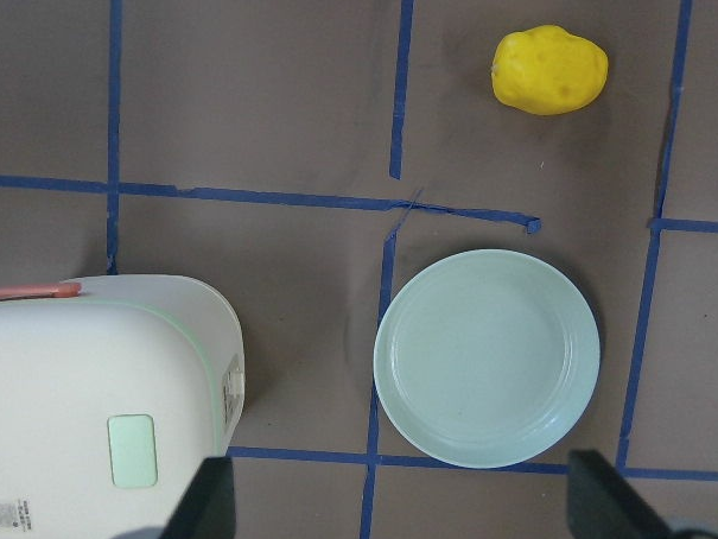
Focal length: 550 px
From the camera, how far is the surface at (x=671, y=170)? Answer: 48.1 cm
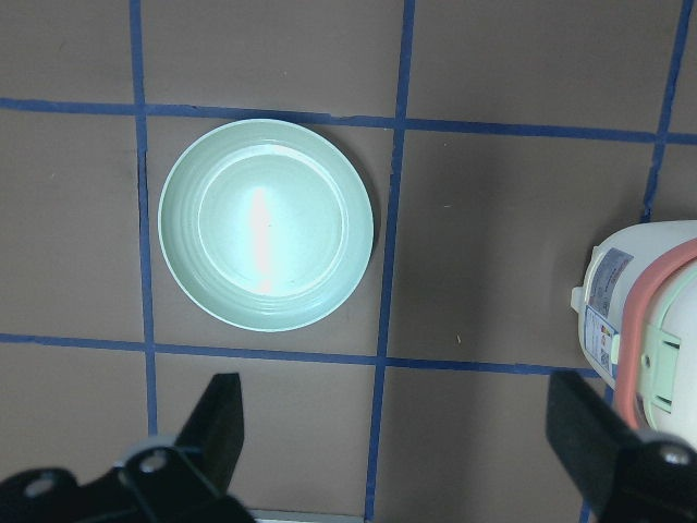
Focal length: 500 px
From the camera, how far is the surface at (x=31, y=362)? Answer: 52.4 cm
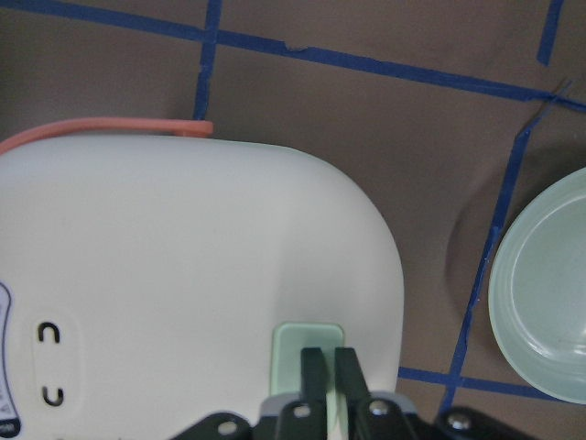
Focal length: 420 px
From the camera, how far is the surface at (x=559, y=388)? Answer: 34.3 cm
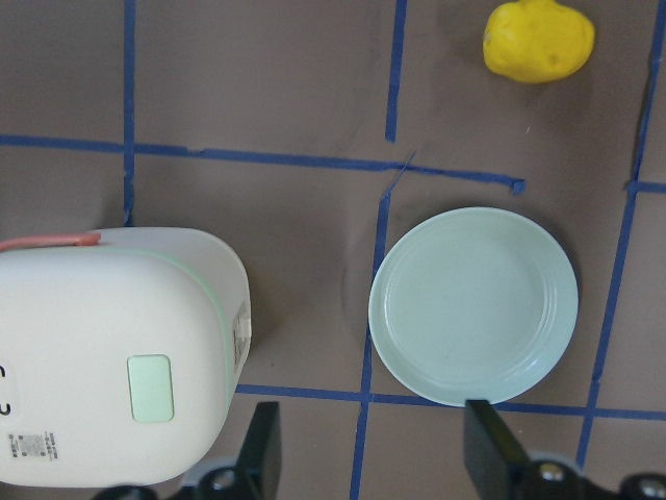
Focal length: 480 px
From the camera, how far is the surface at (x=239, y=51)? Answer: 43.7 cm
